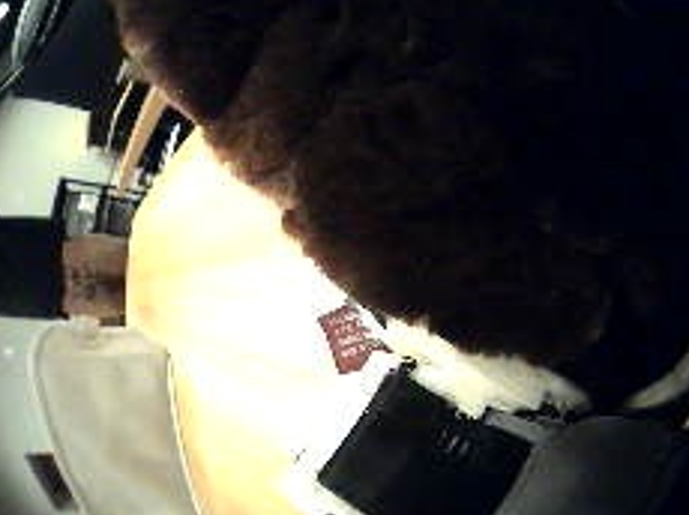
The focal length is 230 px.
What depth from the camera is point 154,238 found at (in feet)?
0.912

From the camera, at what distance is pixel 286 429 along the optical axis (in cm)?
9.4

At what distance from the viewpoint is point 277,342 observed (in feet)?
0.344

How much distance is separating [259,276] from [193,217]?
12.9 centimetres

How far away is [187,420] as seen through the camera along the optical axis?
0.532 feet

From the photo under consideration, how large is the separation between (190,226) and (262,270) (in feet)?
0.431

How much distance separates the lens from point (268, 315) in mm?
111

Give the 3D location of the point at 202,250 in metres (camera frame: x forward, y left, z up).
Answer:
(0.165, 0.117, 0.008)

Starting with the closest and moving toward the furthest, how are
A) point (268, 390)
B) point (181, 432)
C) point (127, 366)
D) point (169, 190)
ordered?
point (268, 390), point (127, 366), point (181, 432), point (169, 190)

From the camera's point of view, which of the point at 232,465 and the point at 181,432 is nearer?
the point at 232,465

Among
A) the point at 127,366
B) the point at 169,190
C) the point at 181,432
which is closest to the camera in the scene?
the point at 127,366

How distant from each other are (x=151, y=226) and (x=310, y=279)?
0.381m

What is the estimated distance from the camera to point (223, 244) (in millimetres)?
146

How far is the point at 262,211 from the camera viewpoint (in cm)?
12.5

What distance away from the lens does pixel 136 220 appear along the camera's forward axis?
43.5 centimetres

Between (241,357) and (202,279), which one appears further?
(202,279)

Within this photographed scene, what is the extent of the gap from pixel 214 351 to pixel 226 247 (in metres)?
0.078

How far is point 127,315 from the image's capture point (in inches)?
15.83

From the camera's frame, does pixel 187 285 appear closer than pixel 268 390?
No

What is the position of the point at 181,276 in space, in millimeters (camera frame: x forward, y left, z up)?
(188, 160, -17)

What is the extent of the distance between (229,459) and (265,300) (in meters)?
0.140

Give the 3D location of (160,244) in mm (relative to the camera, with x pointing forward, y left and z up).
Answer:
(252, 254, 24)

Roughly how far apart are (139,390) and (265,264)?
0.715 ft
